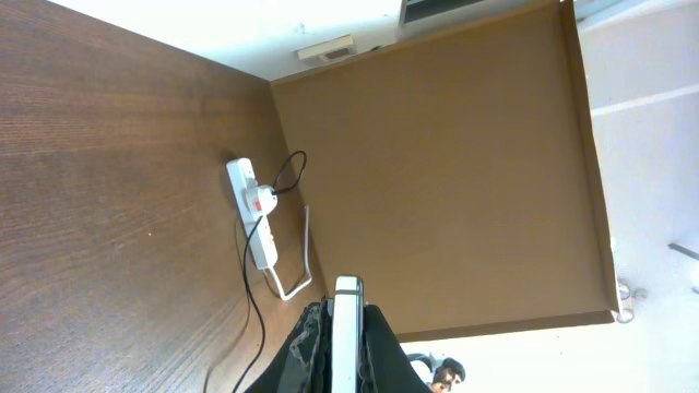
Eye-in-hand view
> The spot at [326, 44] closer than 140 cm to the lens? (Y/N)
Y
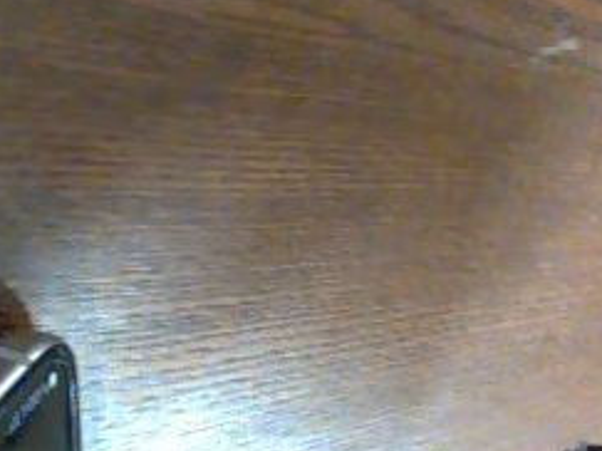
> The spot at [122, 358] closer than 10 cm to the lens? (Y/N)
N
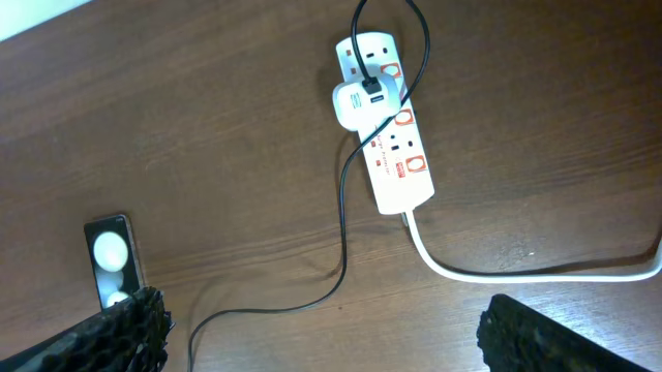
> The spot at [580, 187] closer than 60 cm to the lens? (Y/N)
Y
